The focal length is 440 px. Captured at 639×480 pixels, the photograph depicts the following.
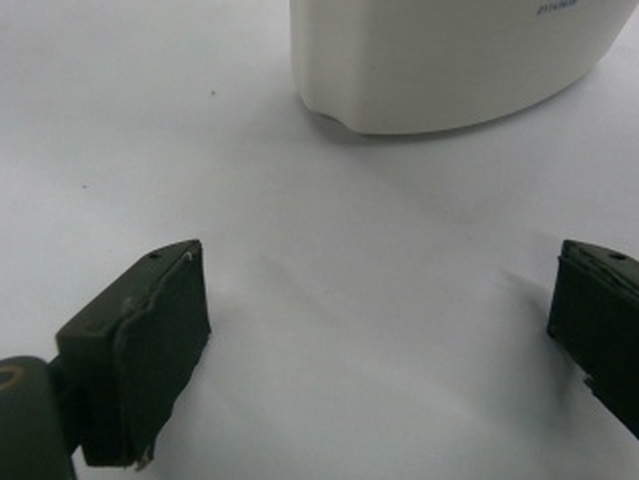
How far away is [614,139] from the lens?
123 mm

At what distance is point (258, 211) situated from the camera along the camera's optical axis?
4.62 inches

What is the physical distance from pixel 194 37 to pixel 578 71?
0.123 meters

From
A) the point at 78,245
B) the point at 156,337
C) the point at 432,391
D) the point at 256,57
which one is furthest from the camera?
the point at 256,57

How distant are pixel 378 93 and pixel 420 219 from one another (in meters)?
0.034

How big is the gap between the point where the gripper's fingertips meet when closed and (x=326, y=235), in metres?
0.015

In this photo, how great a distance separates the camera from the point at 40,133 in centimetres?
13.3

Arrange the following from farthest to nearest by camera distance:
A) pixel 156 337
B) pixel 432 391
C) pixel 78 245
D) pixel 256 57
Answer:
pixel 256 57, pixel 78 245, pixel 432 391, pixel 156 337

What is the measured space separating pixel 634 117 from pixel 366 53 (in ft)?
0.291

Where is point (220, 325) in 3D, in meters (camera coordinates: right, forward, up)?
(-0.023, 0.104, -0.020)

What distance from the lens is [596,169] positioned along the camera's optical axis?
0.118 m

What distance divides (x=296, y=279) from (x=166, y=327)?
0.040m

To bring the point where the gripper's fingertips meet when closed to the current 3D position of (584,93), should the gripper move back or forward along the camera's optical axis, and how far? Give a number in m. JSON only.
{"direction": "forward", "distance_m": 0.019}

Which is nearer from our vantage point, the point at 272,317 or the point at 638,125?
the point at 272,317

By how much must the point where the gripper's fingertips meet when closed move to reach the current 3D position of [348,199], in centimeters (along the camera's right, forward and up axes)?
(-0.6, 0.6, 1.7)

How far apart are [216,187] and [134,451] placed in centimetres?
7.4

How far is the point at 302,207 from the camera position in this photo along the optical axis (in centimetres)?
11.7

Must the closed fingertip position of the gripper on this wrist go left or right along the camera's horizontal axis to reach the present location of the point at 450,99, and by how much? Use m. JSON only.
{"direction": "right", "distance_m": 0.019}

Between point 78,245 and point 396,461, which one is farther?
point 78,245

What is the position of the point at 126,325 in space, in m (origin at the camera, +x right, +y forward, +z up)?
(-0.027, 0.062, -0.012)

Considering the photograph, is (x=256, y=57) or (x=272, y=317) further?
(x=256, y=57)

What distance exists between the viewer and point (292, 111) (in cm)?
13.3

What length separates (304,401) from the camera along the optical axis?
9.5 cm

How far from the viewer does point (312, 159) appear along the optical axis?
4.89 inches

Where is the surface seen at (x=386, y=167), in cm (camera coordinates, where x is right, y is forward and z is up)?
(1.9, 12.2, 2.1)

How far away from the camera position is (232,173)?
0.123m

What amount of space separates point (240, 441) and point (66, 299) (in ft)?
0.182
